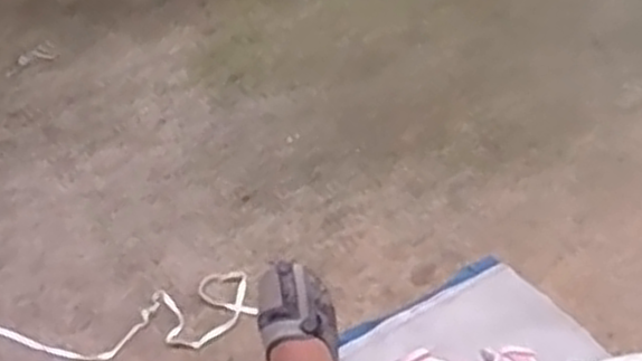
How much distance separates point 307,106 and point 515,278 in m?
0.43

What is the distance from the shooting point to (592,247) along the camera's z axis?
120.9 centimetres

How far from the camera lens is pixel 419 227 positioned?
1.22m

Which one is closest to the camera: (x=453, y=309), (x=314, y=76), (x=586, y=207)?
(x=453, y=309)

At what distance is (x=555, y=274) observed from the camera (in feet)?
3.87

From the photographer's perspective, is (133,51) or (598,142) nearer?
(598,142)

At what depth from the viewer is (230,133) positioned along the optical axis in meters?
1.34

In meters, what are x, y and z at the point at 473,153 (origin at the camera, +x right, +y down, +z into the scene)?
(0.224, -0.039, 1.313)

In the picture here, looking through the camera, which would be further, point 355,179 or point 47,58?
point 47,58

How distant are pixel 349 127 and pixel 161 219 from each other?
0.32 meters

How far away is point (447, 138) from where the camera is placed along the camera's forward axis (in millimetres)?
1332

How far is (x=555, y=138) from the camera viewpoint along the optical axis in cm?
134.2

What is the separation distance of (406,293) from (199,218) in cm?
30.2

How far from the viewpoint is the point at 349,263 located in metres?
1.17

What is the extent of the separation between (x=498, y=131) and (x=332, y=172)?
265mm

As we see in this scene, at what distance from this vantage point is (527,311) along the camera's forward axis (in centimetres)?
110.0

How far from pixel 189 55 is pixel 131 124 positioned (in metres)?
0.18

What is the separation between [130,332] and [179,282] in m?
0.09

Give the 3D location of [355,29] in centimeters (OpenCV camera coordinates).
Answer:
(5.8, -25.8, 152.3)

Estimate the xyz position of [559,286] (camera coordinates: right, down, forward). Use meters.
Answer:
(0.311, 0.139, 1.168)

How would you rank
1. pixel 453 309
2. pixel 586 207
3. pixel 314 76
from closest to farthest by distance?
pixel 453 309 → pixel 586 207 → pixel 314 76

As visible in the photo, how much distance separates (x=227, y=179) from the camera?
1.27 meters
